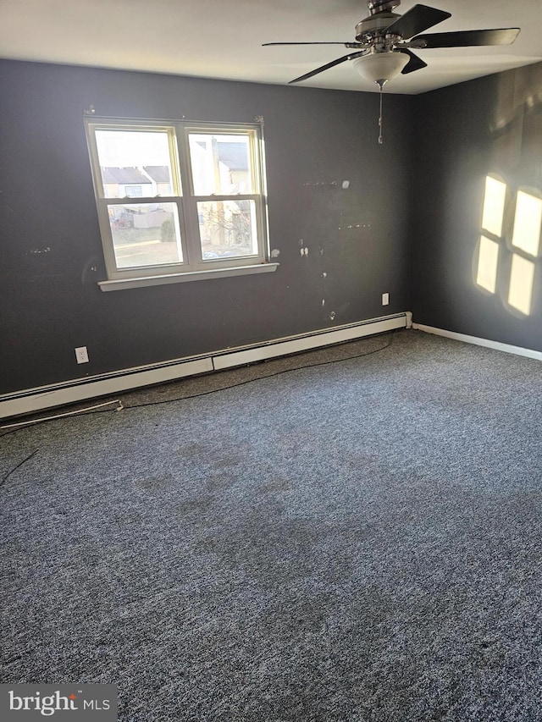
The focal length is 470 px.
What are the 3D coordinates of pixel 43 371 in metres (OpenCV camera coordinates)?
(-1.67, 0.07, 3.47)

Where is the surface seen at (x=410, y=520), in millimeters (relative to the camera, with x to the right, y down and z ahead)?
(629, 718, 2131)

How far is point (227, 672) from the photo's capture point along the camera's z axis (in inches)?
57.7

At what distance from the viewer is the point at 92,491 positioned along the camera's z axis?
2.48 metres

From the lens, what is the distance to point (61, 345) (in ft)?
11.5

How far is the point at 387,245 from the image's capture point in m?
4.93

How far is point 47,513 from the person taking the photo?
91.0 inches

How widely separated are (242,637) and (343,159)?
13.4 feet

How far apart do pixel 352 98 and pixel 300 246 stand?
144cm

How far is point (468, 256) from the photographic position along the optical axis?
4.52 m

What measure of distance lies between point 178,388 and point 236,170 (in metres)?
1.90

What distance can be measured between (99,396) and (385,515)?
2449 millimetres

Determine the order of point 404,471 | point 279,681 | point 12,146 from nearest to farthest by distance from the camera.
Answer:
point 279,681, point 404,471, point 12,146

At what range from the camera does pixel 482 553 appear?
6.23 feet

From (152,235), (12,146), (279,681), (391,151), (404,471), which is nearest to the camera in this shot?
(279,681)

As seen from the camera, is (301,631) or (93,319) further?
(93,319)

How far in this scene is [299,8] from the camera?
2.34 metres

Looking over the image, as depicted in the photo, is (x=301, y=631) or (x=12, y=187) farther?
(x=12, y=187)

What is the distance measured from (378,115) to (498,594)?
431 centimetres

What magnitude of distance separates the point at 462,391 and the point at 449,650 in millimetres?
2302

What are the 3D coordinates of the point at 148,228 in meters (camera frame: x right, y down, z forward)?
(-0.96, -1.04, 3.71)

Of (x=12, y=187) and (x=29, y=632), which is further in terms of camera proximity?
(x=12, y=187)

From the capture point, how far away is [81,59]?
9.87ft
